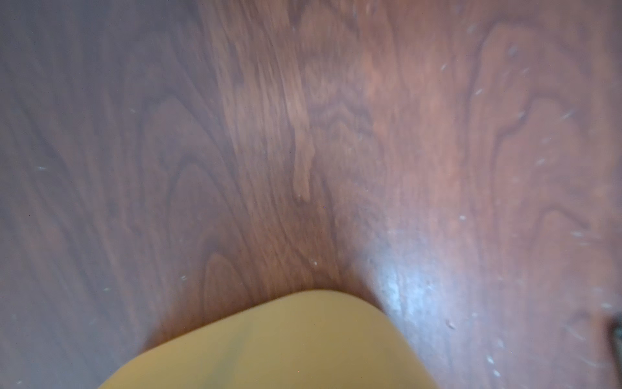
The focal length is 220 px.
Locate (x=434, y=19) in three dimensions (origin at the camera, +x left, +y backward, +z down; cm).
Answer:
(-5.0, -8.5, -6.5)

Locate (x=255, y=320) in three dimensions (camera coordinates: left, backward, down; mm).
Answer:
(21, -88, 47)

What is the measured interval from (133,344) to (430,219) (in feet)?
0.499

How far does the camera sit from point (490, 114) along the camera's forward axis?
9.0 centimetres

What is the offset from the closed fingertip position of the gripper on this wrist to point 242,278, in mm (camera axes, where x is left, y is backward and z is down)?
(30, -5, -15)

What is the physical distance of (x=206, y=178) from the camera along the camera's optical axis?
95mm

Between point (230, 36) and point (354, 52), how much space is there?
50 millimetres

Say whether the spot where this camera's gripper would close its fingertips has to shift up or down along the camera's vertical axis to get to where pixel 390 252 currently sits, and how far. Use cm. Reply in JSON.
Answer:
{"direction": "up", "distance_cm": 2.7}

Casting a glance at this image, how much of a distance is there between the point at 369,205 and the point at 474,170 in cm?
4.7

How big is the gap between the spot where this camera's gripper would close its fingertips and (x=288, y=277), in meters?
0.019

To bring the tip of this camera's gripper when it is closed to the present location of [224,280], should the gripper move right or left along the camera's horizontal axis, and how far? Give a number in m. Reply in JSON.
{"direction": "left", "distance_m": 0.039}

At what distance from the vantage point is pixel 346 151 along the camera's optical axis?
93 millimetres

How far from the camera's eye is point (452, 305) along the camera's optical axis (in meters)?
0.102

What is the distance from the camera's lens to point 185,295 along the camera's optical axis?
10.2cm

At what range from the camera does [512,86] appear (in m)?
0.088

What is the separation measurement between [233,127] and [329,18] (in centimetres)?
5.6

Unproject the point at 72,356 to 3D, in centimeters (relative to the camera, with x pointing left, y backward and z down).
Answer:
(11.8, -10.8, 7.4)

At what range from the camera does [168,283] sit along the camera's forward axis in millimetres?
102

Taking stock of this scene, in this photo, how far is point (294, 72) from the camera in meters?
0.089

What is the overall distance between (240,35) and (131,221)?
8.9 cm

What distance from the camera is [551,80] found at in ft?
0.288

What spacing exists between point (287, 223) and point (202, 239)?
0.039m
